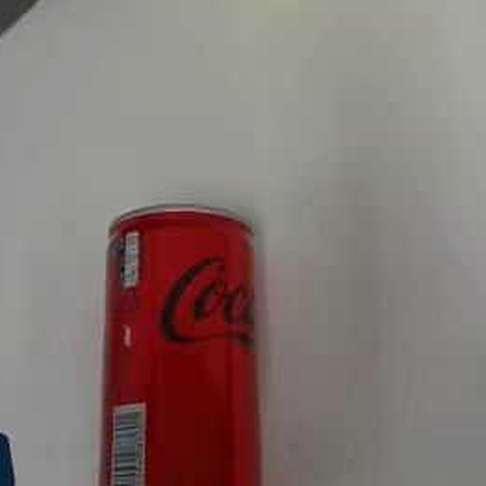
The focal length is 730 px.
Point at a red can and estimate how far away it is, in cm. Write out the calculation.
Pixel: (180, 431)
Opposite edges: (104, 373), (255, 373)
Size in the image = 255 - 104 = 151 px
True size: about 4.8 cm
Depth = focal length * true size / size in the image = 730 * 4.8 / 151 = 23.2 cm
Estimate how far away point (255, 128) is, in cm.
30.6
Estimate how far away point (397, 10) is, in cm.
31.0
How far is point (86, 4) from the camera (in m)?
0.348
